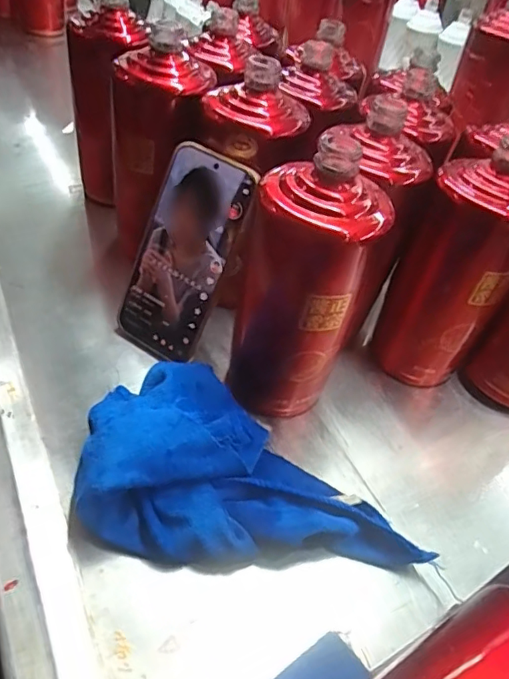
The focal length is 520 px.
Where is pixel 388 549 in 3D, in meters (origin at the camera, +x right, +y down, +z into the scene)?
(0.082, 0.129, 0.319)

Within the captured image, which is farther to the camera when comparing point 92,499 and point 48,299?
point 48,299

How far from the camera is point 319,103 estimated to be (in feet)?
1.40

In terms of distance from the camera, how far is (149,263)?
405mm

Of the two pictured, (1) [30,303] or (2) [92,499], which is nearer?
(2) [92,499]

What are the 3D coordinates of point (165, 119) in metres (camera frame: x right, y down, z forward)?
(-0.068, -0.167, 0.398)

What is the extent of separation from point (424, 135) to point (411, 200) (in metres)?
0.09

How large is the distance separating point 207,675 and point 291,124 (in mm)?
348

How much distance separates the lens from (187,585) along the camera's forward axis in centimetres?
30.0

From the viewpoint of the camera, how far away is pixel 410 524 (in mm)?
348

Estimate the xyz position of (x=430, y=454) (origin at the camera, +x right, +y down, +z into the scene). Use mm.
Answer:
(132, 86, 389)

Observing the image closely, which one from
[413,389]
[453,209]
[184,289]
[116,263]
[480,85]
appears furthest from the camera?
[480,85]

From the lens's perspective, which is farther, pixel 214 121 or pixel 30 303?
pixel 30 303

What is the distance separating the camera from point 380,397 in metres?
0.42

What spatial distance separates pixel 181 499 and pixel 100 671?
0.307 ft

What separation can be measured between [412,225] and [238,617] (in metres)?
0.28

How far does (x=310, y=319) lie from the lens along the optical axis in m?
0.32

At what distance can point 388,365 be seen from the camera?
0.44 meters

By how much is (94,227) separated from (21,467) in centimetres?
29.6

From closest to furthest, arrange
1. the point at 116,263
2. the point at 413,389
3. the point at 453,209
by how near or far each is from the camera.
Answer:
the point at 453,209, the point at 413,389, the point at 116,263

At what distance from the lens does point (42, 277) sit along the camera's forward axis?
1.554ft

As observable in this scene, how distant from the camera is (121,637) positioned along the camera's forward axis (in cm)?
27.6

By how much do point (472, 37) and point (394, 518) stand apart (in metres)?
0.51
